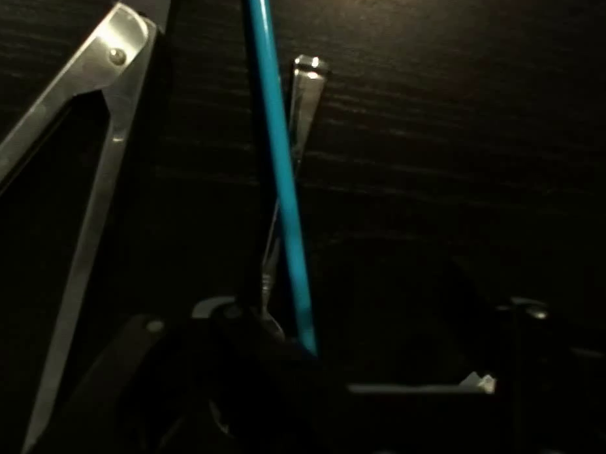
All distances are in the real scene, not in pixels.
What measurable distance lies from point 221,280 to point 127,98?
8.5cm

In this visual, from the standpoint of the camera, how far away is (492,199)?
22.1 cm

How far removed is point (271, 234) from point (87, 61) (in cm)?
9.2

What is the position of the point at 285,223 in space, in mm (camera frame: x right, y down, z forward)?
(-7, -1, 183)

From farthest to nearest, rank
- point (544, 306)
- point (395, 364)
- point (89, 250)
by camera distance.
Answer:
point (395, 364) → point (89, 250) → point (544, 306)

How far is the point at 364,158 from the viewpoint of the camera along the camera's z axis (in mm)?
203

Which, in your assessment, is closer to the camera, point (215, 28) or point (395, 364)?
point (215, 28)

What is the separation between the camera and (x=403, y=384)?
243 mm

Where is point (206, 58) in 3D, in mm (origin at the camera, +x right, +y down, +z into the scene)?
(-36, -63, 176)

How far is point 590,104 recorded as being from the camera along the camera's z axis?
218mm

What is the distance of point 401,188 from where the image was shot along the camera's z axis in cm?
21.0

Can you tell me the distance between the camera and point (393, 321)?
9.10 inches

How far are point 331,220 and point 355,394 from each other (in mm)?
125

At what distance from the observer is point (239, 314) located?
12.1 cm

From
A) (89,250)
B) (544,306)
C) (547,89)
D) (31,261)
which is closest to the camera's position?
(544,306)

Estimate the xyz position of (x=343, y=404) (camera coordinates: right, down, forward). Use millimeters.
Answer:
(7, 30, 82)

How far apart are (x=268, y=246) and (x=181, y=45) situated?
8.4 centimetres

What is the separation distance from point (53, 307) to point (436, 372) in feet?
0.595

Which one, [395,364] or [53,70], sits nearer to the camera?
[53,70]

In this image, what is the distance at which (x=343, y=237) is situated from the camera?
21.2cm

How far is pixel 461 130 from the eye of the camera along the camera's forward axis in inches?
8.21

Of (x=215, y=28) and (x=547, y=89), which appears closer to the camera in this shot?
(x=215, y=28)
